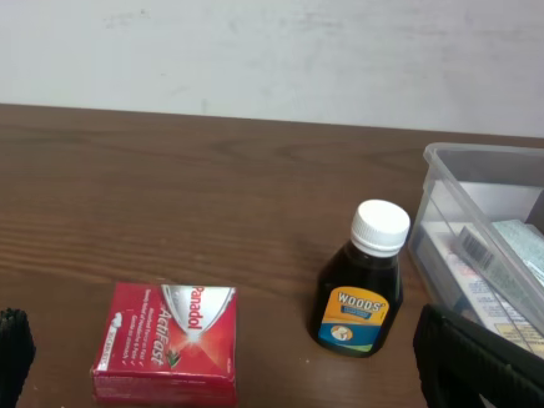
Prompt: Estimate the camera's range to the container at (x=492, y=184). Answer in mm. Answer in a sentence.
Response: The estimated depth of the container at (x=492, y=184) from the camera is 347 millimetres.

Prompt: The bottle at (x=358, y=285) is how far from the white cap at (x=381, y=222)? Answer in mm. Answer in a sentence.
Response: Measured point to point, the white cap at (x=381, y=222) and the bottle at (x=358, y=285) are 43 millimetres apart.

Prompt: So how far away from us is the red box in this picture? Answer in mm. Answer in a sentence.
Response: Along the camera's viewing axis, the red box is 238 millimetres out.

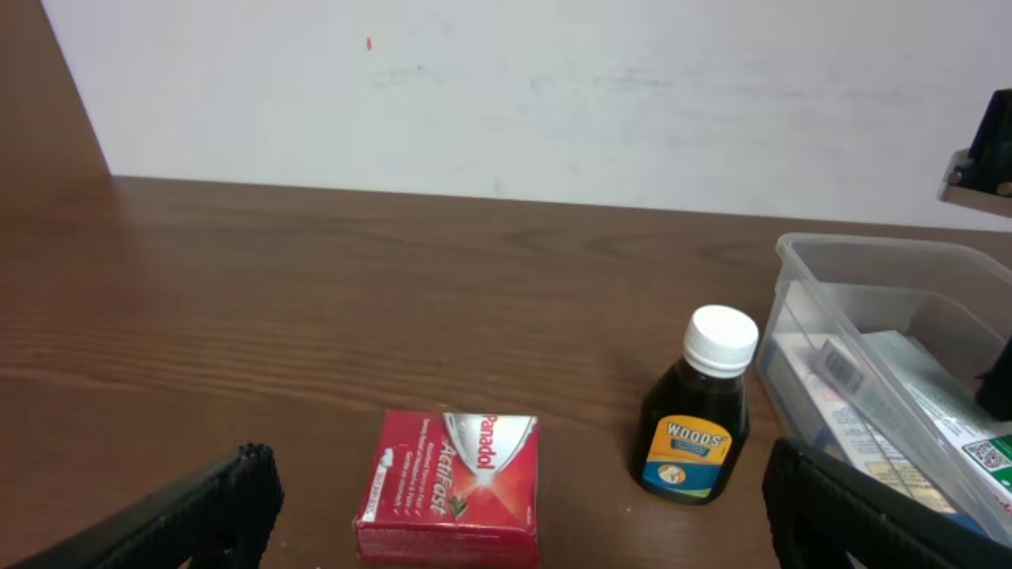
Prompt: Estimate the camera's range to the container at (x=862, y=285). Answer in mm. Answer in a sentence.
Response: The estimated depth of the container at (x=862, y=285) from the camera is 348 millimetres.

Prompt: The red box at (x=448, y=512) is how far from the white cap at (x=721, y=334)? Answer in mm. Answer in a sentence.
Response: Measured point to point, the white cap at (x=721, y=334) and the red box at (x=448, y=512) are 149 millimetres apart.

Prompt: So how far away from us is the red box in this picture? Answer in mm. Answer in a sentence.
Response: Along the camera's viewing axis, the red box is 238 millimetres out.

